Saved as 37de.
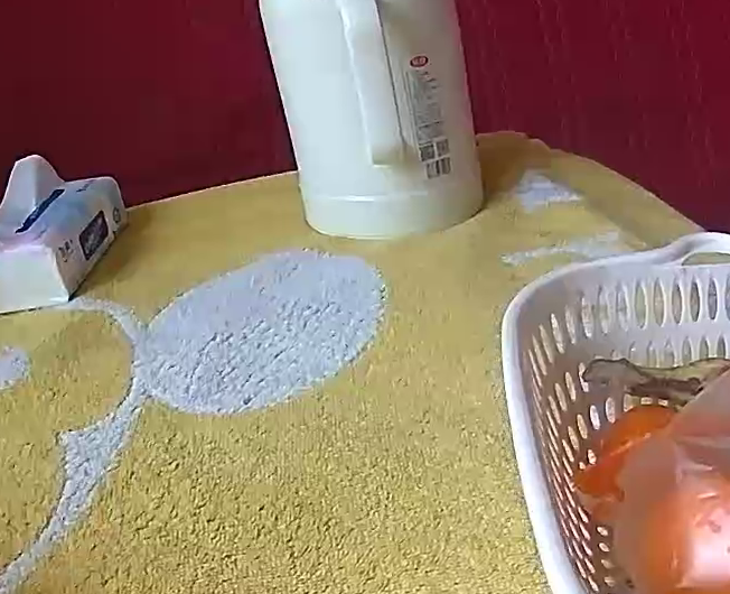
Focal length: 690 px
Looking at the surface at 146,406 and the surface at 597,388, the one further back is the surface at 146,406.
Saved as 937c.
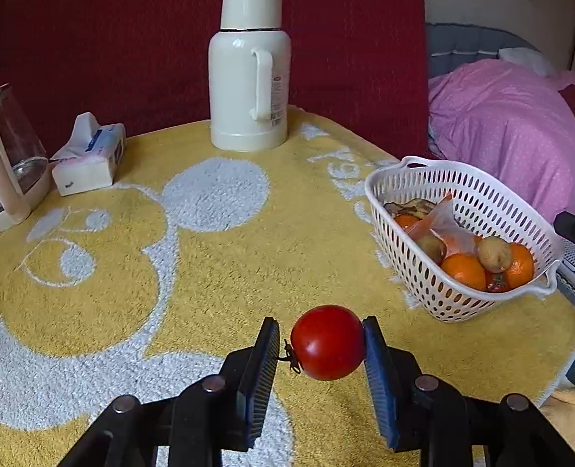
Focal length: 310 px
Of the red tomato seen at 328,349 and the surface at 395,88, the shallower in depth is the red tomato seen at 328,349.
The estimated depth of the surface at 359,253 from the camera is eleven inches.
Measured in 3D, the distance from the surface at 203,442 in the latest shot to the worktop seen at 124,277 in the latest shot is nine inches.
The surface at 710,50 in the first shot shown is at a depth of thirty-five inches.
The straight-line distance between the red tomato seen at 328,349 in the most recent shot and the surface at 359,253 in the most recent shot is seven inches.
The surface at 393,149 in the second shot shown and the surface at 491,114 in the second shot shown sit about eighteen inches from each other.
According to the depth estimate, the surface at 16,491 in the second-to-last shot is ten inches from the camera.
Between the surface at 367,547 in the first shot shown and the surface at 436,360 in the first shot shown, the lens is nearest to the surface at 367,547 in the first shot shown.
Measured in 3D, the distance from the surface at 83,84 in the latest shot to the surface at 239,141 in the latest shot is twenty-seven inches.
